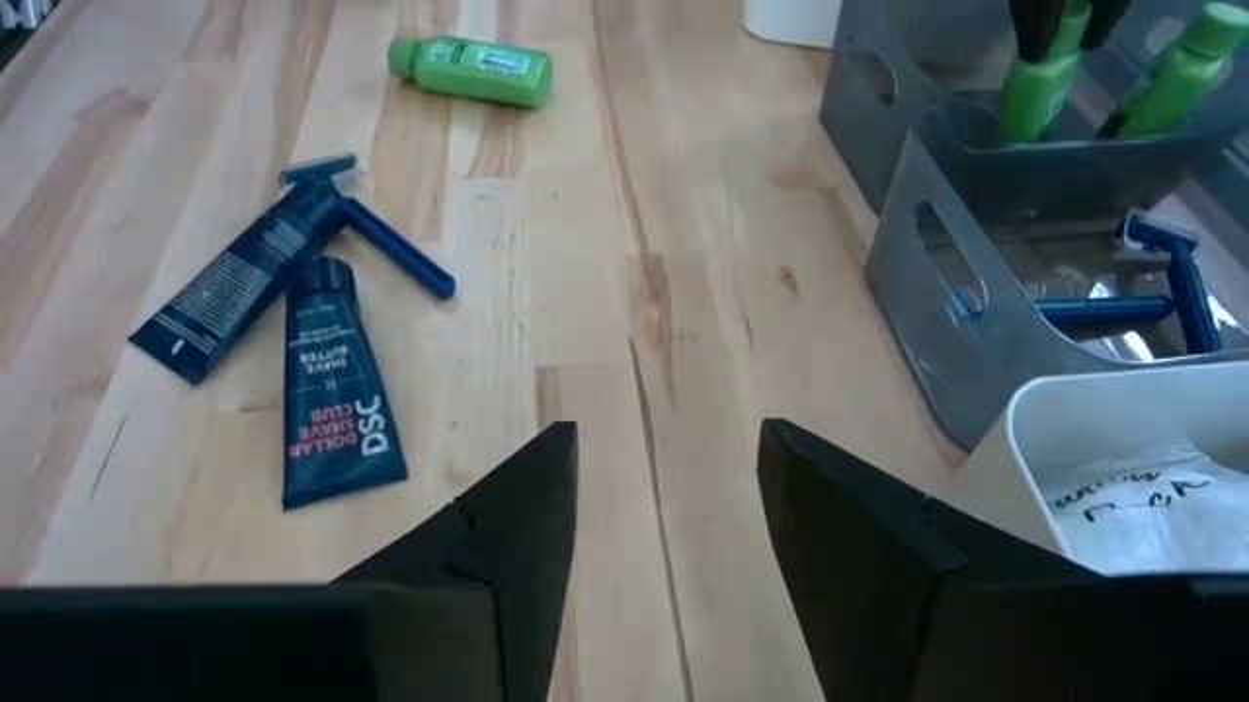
Input: The green bottle at <457, 67> length? No need to be exact.
Output: 0.10 m
Input: What's the green bottle at <457, 67>'s width? No need to be exact.
Output: 0.03 m
Input: How far is the green bottle at <457, 67> from me, looking through this camera? No need to be exact.
Output: 0.38 m
